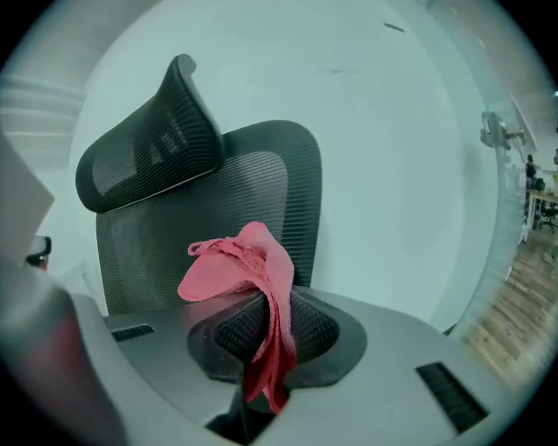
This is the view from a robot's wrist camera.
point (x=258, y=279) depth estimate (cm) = 9
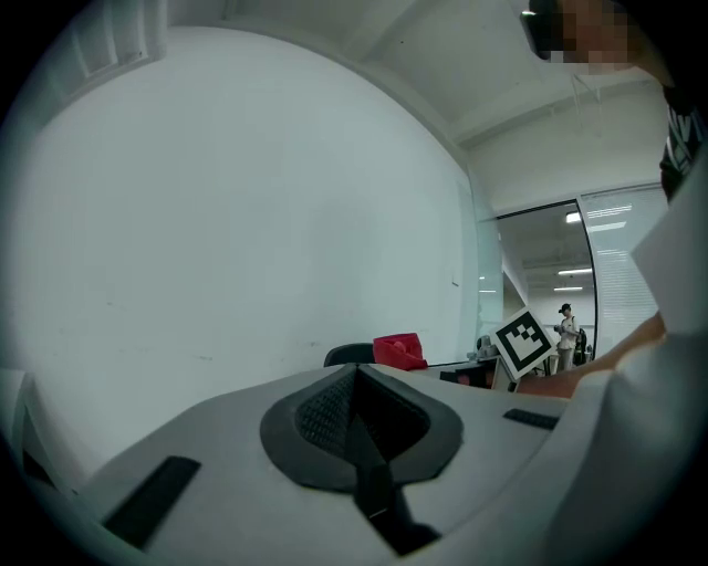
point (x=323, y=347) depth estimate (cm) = 45
